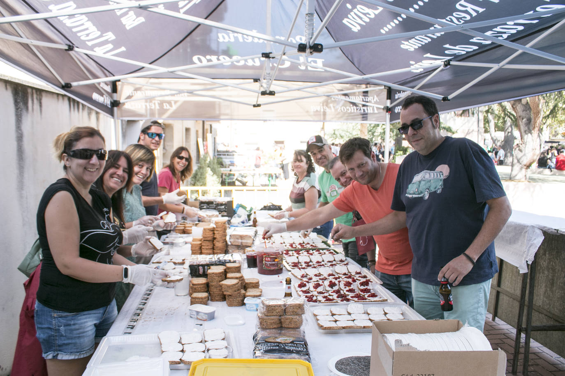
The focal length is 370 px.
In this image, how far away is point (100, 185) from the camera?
298 centimetres

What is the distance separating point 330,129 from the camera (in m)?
31.5

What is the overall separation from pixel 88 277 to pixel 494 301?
5.34 m

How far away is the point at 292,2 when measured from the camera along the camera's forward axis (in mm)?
4688

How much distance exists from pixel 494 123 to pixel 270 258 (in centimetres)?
2403

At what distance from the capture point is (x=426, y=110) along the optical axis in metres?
2.38

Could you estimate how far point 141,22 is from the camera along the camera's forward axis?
4.32 m

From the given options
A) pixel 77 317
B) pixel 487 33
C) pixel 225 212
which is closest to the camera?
pixel 77 317

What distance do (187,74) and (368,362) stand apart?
4.38 metres

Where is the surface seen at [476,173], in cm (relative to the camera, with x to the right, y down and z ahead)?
(113, -9, 216)

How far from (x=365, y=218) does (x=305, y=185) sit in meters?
2.16

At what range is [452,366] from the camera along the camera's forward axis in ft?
3.40

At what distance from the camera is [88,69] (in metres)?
4.66

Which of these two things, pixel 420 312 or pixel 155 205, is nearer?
pixel 420 312

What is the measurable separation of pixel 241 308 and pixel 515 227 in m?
3.27

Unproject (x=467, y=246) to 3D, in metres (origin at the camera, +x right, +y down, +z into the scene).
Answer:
(1.12, 0.35, 2.26)

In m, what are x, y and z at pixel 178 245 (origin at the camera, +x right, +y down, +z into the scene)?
(-1.18, 0.65, 4.23)

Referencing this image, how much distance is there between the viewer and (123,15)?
13.2 feet

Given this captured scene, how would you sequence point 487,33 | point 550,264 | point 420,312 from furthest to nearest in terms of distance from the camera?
point 550,264 → point 487,33 → point 420,312

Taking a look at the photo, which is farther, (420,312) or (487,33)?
(487,33)

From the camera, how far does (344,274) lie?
3.07m

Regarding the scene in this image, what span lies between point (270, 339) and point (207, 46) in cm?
460

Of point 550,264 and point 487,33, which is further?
point 550,264
